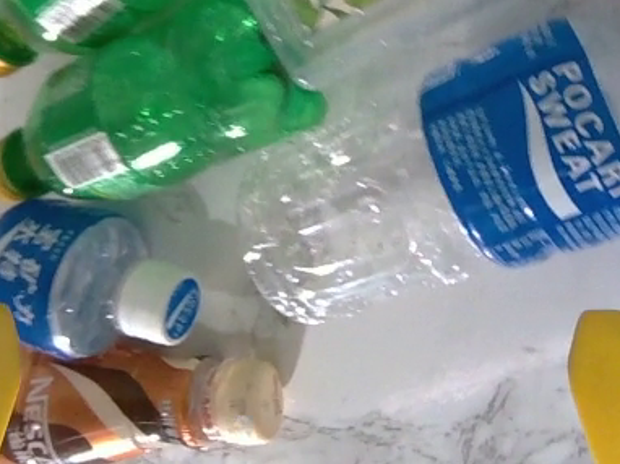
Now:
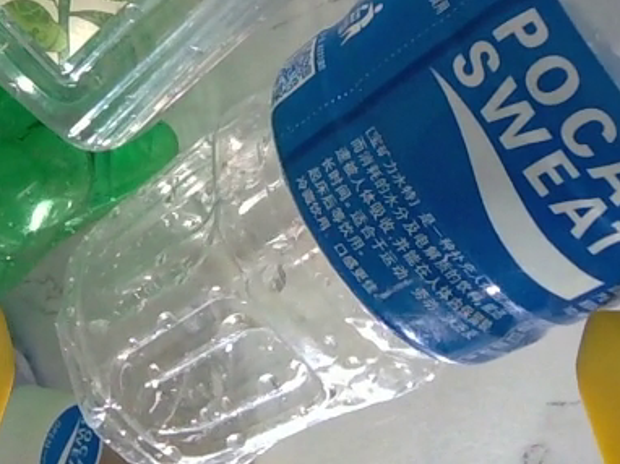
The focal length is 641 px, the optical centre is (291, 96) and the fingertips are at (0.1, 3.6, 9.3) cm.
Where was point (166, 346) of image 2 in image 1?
[318, 210]
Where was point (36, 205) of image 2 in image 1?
[246, 119]
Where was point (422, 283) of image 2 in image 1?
[486, 189]
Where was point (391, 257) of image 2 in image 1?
[473, 172]
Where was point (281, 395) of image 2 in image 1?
[379, 256]
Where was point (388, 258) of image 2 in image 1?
[472, 173]
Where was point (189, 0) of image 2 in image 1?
[385, 18]
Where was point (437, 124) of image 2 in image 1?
[514, 108]
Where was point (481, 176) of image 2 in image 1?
[531, 137]
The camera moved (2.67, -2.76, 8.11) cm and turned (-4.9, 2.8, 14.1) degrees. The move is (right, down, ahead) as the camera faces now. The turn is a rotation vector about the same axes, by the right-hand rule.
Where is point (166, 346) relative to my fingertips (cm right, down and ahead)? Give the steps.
Match in image 1: (318, 210)
Lens distortion: small
With the camera's turn undone = (318, 210) rotated by (4.9, -2.8, -14.1) degrees = (307, 149)
Parallax in y = 149 - 346 = -197 px
Pixels from centre = 149 - 96 = 53 px
Depth = (focal length * move down - pixels from centre * move ahead) / parallax = (641 * (-2.76) - 53 * 8.11) / (-197) = (-1769.16 - 429.83) / (-197) = -2198.99 / (-197) = 11.2 cm
Right of the camera = (x - centre x) * depth / focal length = (166 - 291) * 11.2 / 641 = -2.2 cm
Down from the camera = (y - centre y) * depth / focal length = (346 - 96) * 11.2 / 641 = 4.4 cm
Offset = (right, down, depth) - fingertips = (-2.2, 4.4, 11.2) - (0.1, 3.6, 9.3) = (-2.3, 0.8, 1.9) cm
Would the fingertips close on that exact spot? maybe
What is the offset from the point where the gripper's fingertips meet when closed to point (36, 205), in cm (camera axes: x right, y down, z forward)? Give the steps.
Match in image 1: (246, 119)
Lens distortion: small
With the camera's turn undone = (246, 119) rotated by (4.9, -2.8, -14.1) degrees = (215, 79)
Parallax in x = 215 - 36 = 179 px
Pixels from centre = 215 - 291 = -76 px
Depth = (focal length * move right - pixels from centre * move ahead) / parallax = (641 * 2.67 - (-76) * 8.11) / 179 = (1711.47 - (-616.36)) / 179 = 2327.83 / 179 = 13.0 cm
Right of the camera = (x - centre x) * depth / focal length = (36 - 291) * 13.0 / 641 = -5.2 cm
Down from the camera = (y - centre y) * depth / focal length = (205 - 96) * 13.0 / 641 = 2.2 cm
Offset = (right, down, depth) - fingertips = (-5.2, 2.2, 13.0) - (0.1, 3.6, 9.3) = (-5.3, -1.4, 3.7) cm
Would the fingertips close on that exact spot? no
